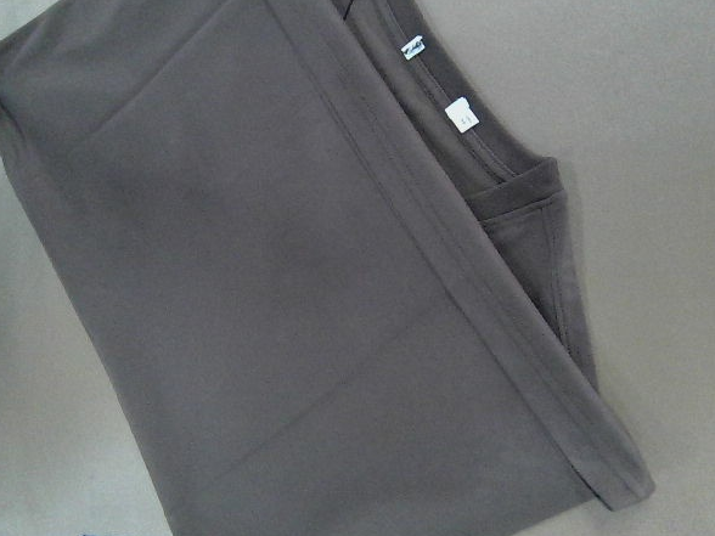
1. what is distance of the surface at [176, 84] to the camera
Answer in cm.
Roughly 40.7 centimeters
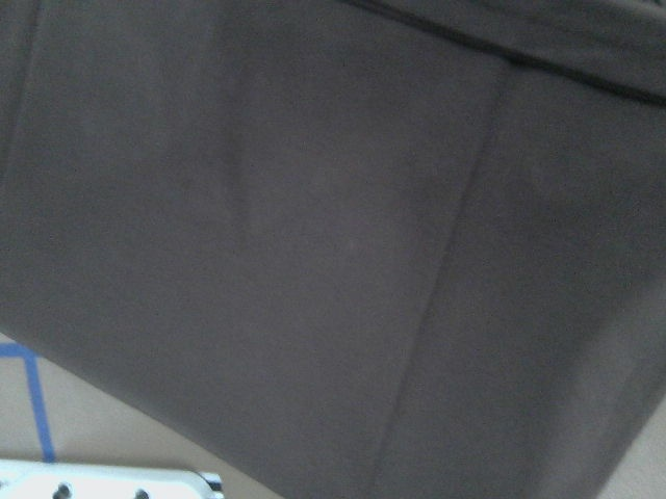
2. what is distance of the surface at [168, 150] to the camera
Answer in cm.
Roughly 27.4 centimeters
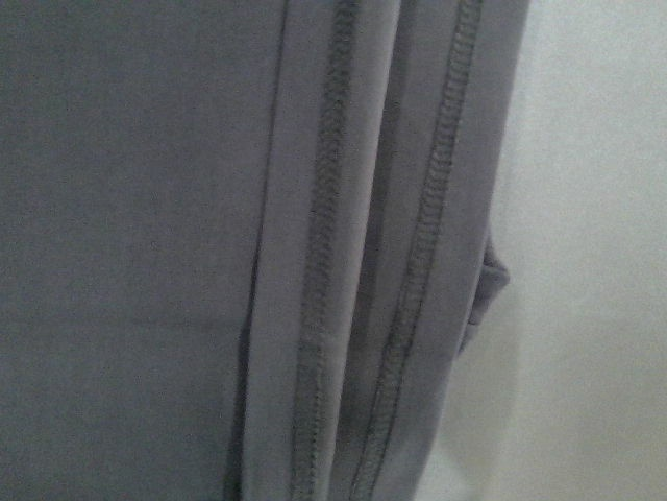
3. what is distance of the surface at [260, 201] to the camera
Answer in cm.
Roughly 13.4 centimeters
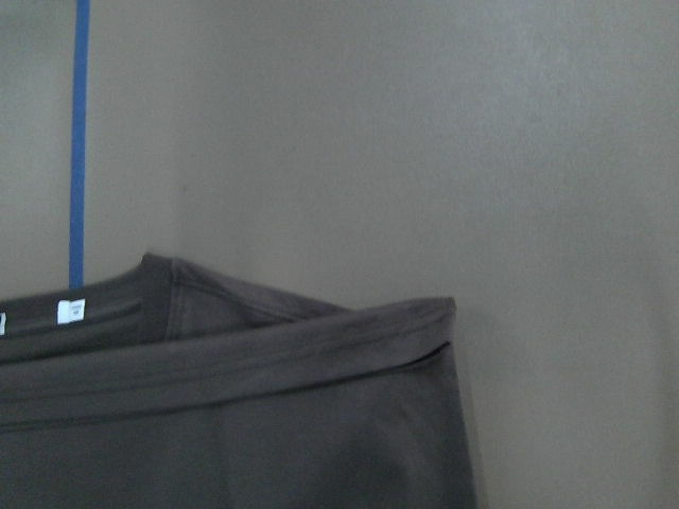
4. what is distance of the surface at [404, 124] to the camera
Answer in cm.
Roughly 26.9 centimeters
